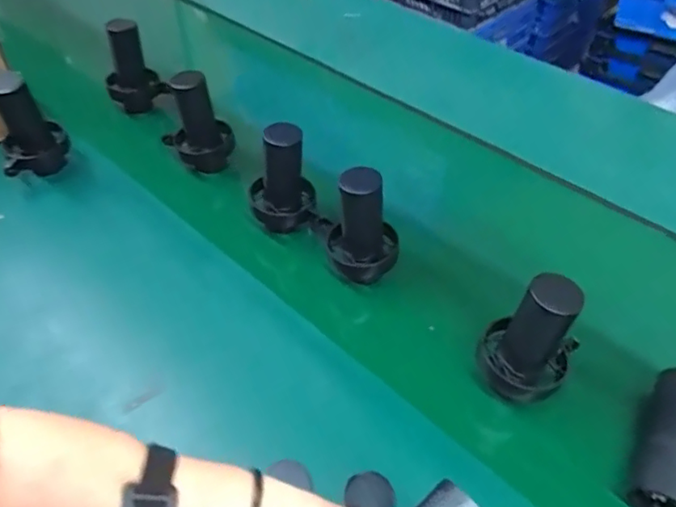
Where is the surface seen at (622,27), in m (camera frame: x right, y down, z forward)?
(0.910, -0.724, 1.770)

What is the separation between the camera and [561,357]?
0.636m

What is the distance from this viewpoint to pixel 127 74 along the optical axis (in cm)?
106.1

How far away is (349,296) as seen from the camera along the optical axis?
87.2 centimetres

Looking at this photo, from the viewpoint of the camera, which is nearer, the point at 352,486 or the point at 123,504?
the point at 123,504

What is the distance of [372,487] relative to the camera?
572mm

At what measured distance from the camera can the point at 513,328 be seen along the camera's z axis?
23.86 inches

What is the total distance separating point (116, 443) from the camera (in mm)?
362

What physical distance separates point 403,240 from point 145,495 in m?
0.634

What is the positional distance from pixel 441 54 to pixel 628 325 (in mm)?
952

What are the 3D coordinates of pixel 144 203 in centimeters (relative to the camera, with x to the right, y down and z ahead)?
(-30.7, -8.0, 87.7)

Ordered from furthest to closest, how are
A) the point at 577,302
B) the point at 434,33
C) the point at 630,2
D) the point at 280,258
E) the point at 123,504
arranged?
the point at 630,2, the point at 434,33, the point at 280,258, the point at 577,302, the point at 123,504

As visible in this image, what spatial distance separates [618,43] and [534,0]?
357mm

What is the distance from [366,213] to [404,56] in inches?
41.60

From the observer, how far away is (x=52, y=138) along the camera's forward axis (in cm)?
88.6

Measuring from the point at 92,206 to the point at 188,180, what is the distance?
18.0cm

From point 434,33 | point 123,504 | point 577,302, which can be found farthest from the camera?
point 434,33

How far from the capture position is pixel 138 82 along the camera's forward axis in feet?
3.535

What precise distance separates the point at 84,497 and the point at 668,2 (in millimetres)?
1941

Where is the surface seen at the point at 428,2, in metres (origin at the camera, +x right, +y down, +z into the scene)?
(0.301, -0.834, 1.831)

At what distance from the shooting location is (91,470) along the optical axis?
0.341m

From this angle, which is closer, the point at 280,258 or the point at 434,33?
the point at 280,258

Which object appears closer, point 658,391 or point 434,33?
point 658,391
